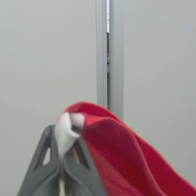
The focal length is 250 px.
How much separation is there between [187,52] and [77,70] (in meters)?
0.329

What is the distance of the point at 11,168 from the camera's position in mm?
608

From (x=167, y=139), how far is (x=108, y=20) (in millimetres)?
378

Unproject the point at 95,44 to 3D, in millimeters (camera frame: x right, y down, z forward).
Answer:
(-7, -145, 689)

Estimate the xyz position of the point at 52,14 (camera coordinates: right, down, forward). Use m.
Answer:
(-0.119, -0.222, 0.656)

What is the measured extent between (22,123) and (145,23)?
44.1 cm

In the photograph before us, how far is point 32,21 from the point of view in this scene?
0.638 meters

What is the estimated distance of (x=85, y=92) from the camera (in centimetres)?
67.5

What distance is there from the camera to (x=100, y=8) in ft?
2.271

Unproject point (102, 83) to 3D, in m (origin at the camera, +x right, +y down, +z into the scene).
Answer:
(0.012, -0.039, 0.684)

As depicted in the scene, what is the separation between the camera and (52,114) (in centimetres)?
64.3

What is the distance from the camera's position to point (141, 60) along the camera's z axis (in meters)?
0.723

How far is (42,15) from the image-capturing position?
64.7 cm

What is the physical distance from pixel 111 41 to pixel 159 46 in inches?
5.62

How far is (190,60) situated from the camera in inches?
29.95

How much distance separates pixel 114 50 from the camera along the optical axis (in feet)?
2.295

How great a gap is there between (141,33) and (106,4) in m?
0.126

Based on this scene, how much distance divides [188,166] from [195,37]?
1.254 feet
